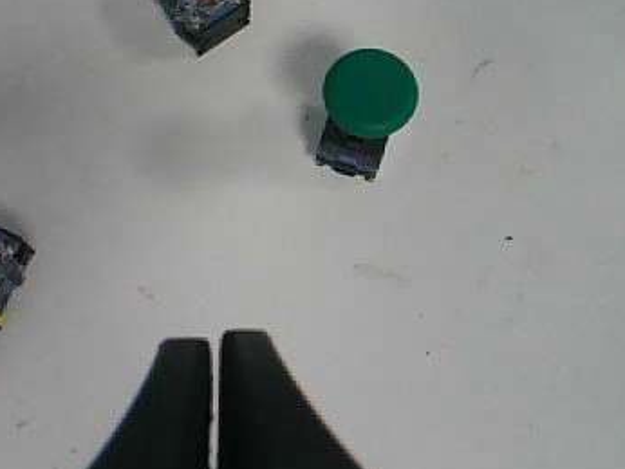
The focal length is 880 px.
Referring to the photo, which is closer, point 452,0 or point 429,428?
point 429,428

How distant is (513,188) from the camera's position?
432 millimetres

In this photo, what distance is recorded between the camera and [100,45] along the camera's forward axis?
0.44 meters

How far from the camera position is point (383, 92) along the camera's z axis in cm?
36.0

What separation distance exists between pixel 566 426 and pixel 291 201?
157 mm

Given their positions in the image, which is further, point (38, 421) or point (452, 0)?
point (452, 0)

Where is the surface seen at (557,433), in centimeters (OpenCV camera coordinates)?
(10.6, 8.6, 41.1)

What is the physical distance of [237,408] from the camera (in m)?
0.10

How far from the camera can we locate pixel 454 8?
0.45 metres

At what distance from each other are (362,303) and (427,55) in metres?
0.13

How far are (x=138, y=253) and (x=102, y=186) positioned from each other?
0.04m

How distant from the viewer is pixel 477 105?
439 millimetres

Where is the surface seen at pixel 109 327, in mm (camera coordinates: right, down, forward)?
(-95, 43, 413)

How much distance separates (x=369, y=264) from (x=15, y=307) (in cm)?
16.8

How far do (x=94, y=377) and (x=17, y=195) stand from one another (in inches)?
3.80

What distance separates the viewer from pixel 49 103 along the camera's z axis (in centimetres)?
43.4

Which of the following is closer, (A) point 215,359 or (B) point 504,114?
(A) point 215,359

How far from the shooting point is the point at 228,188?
42.8 cm

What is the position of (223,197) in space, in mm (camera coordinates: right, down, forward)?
(-43, -18, 427)

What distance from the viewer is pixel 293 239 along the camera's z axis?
16.70 inches

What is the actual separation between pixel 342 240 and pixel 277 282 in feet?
0.12
